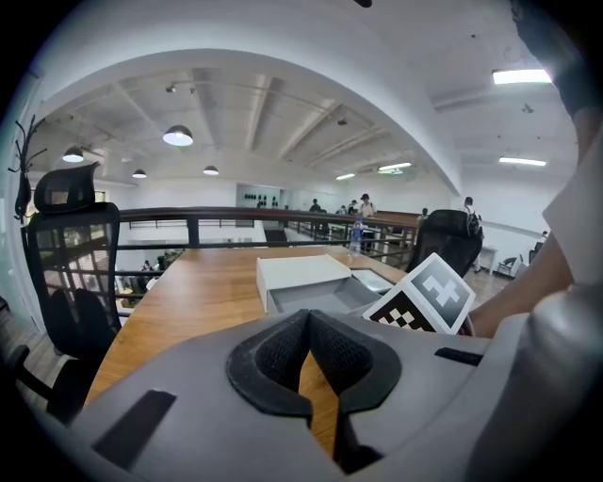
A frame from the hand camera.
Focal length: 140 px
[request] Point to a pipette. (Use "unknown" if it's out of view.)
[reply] unknown
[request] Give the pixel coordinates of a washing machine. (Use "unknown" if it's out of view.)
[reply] unknown
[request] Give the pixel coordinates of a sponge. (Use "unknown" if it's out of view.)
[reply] unknown
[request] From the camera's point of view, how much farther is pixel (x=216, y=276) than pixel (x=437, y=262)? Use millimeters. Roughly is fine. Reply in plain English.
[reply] The extra depth of pixel (x=216, y=276) over pixel (x=437, y=262) is 320 mm.
